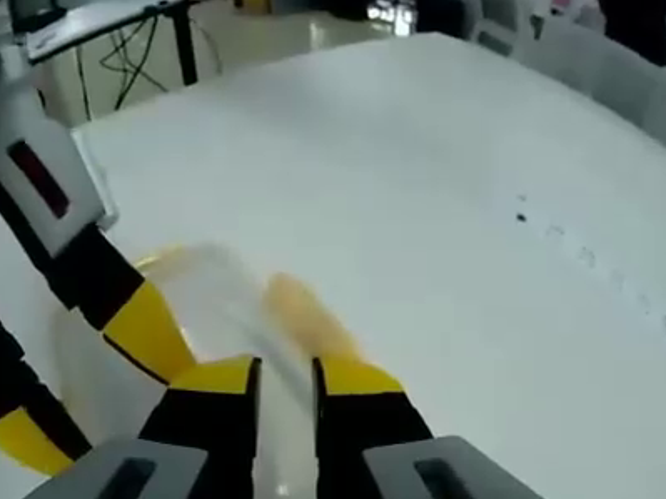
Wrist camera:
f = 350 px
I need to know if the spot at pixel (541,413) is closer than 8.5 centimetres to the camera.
No
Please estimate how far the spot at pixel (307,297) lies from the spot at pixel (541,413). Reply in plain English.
Straight-line distance, the spot at pixel (307,297) to the spot at pixel (541,413): 18.7 centimetres.
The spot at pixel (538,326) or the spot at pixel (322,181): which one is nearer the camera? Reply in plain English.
Between the spot at pixel (538,326) and the spot at pixel (322,181), the one more in the foreground is the spot at pixel (538,326).
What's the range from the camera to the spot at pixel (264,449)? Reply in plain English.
The spot at pixel (264,449) is at a depth of 17.4 centimetres.
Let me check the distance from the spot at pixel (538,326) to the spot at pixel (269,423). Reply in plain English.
The distance of the spot at pixel (538,326) from the spot at pixel (269,423) is about 20.2 centimetres.
